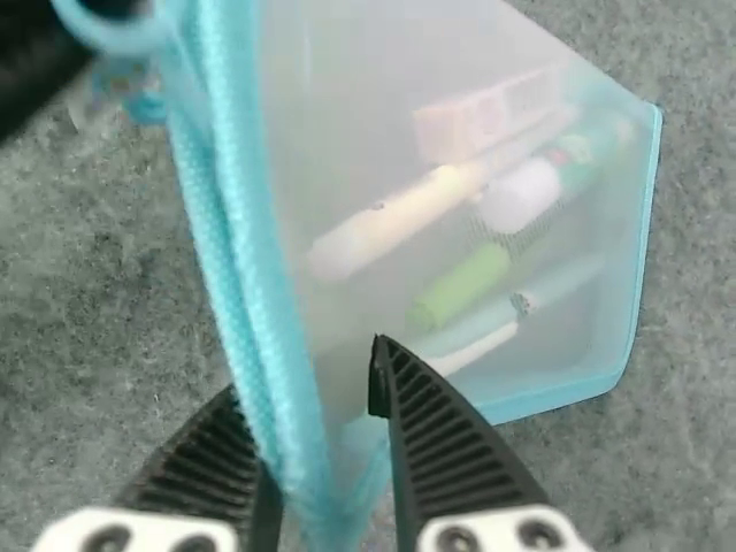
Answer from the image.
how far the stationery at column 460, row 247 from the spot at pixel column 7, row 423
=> Approx. 18.2 centimeters.
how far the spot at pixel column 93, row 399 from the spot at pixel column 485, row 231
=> Approx. 16.1 centimeters.
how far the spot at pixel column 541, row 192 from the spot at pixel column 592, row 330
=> Approx. 5.5 centimeters.
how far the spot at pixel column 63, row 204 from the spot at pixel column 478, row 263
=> Approx. 16.0 centimeters.
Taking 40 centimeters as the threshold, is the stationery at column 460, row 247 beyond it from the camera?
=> No.
